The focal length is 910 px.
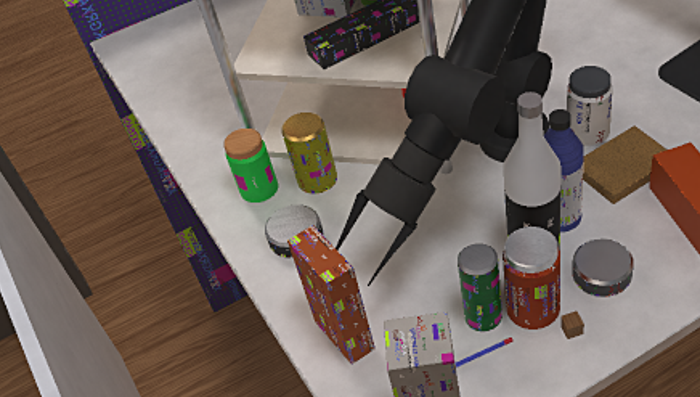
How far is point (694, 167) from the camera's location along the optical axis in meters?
1.29

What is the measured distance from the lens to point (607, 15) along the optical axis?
1.68 metres

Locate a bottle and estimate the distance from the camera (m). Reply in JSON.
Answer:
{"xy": [532, 174], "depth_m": 1.154}

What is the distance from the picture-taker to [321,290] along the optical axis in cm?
115.6

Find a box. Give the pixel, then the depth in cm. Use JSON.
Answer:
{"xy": [426, 388], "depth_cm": 99.4}

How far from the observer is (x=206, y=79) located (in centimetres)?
173.7

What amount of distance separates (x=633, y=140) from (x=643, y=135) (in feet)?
0.06

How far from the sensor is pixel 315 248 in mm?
1160

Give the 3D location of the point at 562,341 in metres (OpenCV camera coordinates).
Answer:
(0.289, 0.194, 1.210)

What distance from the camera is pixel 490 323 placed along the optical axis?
1228 millimetres

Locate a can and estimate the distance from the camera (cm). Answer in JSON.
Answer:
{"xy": [480, 286], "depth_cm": 116.7}

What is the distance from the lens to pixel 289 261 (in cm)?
139.5

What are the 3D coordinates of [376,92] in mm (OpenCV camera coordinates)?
(48, -185, 1615)

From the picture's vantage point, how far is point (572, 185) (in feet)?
4.17
